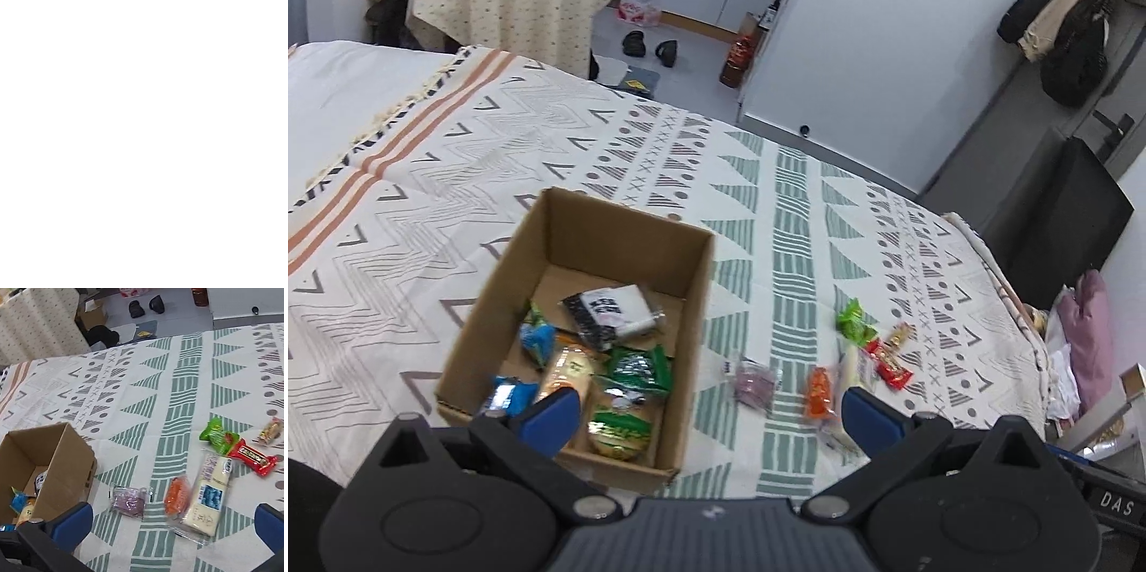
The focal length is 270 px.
How far away does the green packet at (217, 433) sit from the point where this was shot?
a: 25.0 cm
b: 38.8 cm
b
What distance is the purple packet at (129, 501) from the camera at?
a: 17.5 cm
b: 35.9 cm
b
distance from the red bar at (253, 457) to the long white bar at (208, 495)?
a: 9.0 cm
b: 4.5 cm
a
